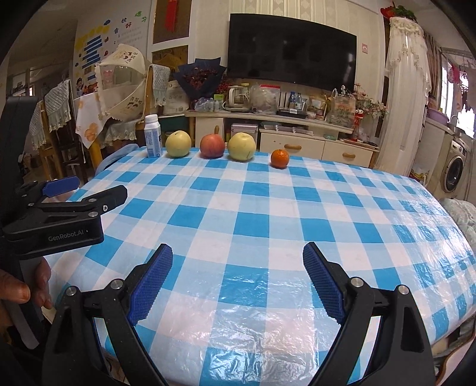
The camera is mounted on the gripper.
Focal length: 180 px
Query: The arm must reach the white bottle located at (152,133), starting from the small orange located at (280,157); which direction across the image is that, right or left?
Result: left
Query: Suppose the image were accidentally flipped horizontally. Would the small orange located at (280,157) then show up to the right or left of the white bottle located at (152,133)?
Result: left
